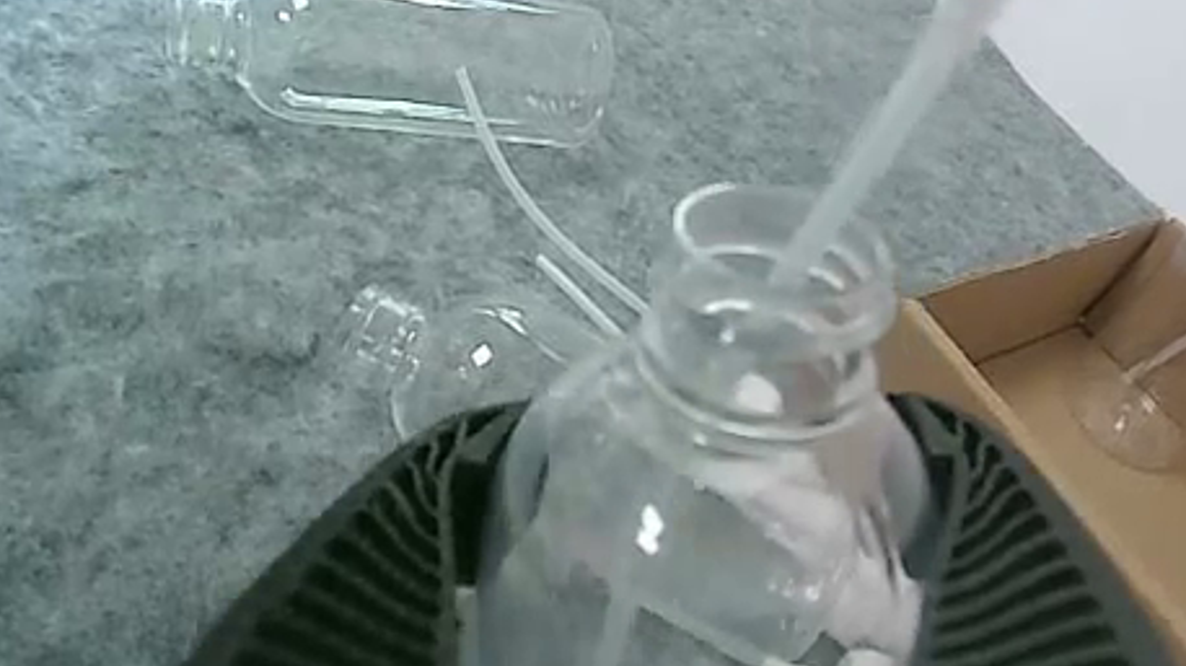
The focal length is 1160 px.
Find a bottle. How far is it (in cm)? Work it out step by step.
Position in the image: (332, 42)
Edge pixels: (171, 25), (611, 77)
Size in the image = sqrt((611 - 171)^2 + (77 - 25)^2) = 443 px
Actual size: about 12.0 cm
Distance = focal length * actual size / size in the image = 1160 * 12.0 / 443 = 31.4 cm
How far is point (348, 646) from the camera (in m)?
0.087
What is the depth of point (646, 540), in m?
0.113
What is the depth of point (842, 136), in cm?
43.1
